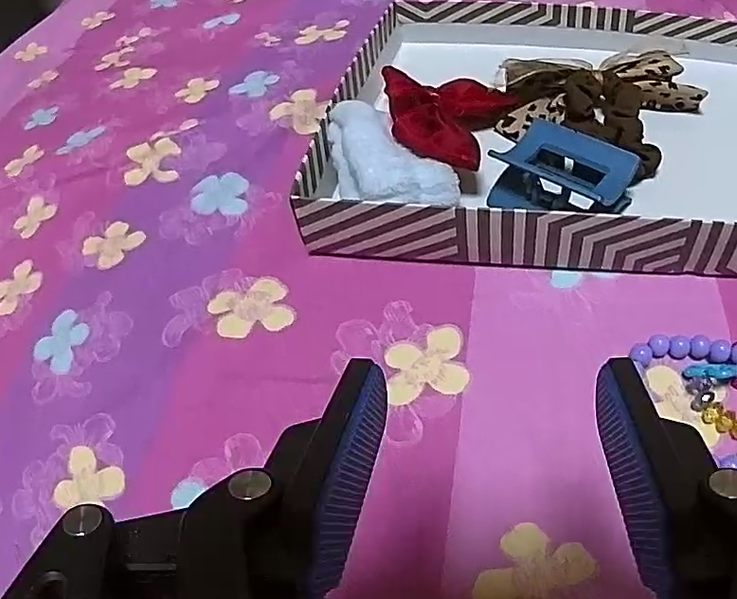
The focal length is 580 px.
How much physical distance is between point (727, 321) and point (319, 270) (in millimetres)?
194

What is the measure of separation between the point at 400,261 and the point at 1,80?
544 millimetres

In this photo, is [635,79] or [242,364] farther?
[635,79]

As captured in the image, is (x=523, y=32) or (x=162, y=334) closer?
(x=162, y=334)

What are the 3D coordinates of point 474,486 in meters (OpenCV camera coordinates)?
(0.036, 0.070, 0.205)

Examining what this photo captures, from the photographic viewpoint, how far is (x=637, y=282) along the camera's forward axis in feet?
0.81

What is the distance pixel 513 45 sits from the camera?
1.296ft

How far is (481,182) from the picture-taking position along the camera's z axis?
1.001 feet

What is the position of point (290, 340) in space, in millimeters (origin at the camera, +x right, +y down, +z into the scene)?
(-36, 19, 263)

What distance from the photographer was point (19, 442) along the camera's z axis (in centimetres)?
24.6

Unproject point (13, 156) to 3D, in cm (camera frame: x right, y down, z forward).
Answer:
(-31.0, -10.6, 42.2)

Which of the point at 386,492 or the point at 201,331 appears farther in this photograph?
the point at 201,331

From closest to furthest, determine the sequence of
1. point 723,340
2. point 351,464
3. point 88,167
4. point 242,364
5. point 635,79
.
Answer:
point 351,464 < point 723,340 < point 242,364 < point 635,79 < point 88,167

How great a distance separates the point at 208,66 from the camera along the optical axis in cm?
45.9

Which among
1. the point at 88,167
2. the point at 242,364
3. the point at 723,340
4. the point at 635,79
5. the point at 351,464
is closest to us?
the point at 351,464

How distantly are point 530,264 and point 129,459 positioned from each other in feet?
0.66

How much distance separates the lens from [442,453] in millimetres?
216

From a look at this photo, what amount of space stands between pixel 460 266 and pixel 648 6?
1.057 ft

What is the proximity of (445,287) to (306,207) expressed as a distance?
0.07 meters

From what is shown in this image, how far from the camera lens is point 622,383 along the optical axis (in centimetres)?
10.6

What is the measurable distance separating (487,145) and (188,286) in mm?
185

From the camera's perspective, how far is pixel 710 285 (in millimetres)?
239

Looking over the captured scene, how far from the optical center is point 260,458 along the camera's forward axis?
0.23 m
